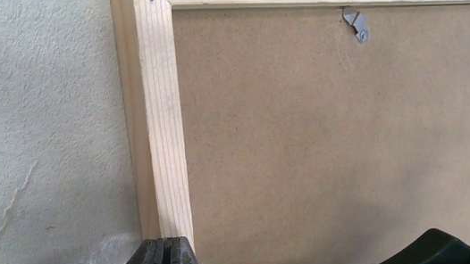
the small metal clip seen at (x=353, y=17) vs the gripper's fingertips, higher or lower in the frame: higher
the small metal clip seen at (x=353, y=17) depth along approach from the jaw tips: 10.7 centimetres
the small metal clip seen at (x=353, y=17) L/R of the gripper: right
